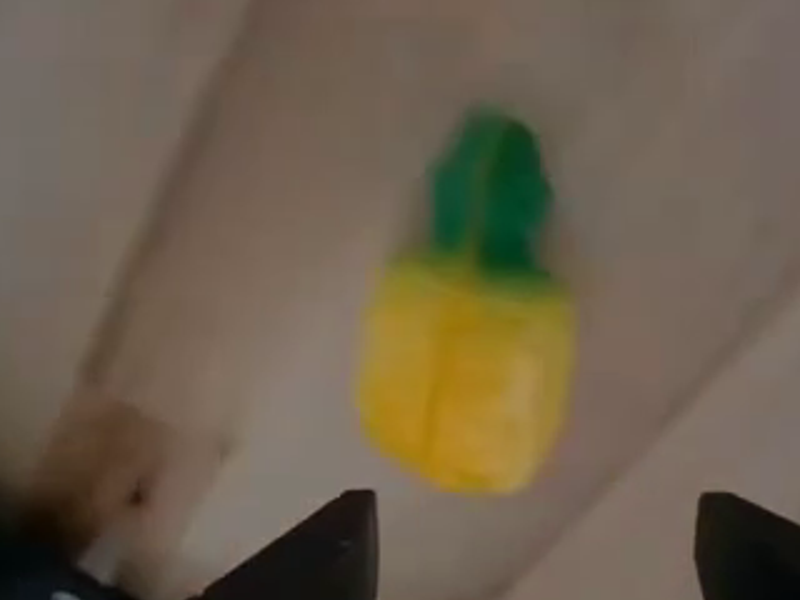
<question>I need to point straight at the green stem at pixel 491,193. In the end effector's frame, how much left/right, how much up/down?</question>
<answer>0.5 centimeters to the left / 3.8 centimeters up</answer>
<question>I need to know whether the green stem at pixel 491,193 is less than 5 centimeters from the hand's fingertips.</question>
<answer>no</answer>
